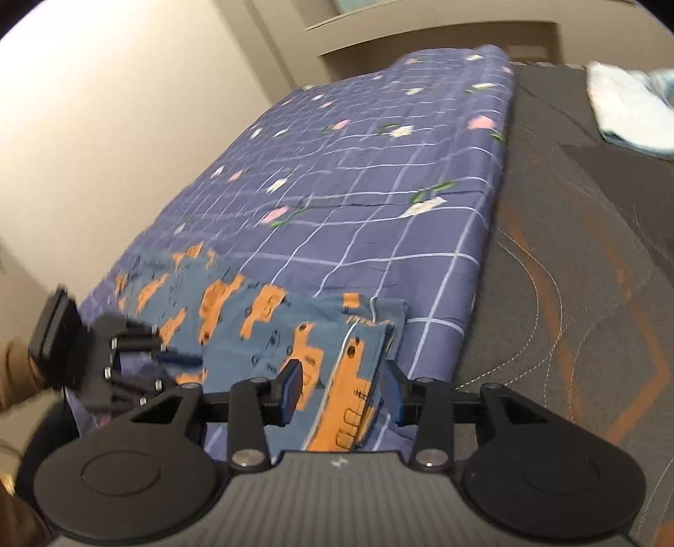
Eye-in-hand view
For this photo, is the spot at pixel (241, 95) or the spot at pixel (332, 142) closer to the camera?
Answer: the spot at pixel (332, 142)
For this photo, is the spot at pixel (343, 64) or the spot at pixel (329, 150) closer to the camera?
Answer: the spot at pixel (329, 150)
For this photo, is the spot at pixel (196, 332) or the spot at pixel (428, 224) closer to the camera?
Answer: the spot at pixel (428, 224)
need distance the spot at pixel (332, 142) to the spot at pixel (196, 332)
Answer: roughly 49.7 centimeters
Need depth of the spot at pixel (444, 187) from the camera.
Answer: roughly 35.3 centimeters
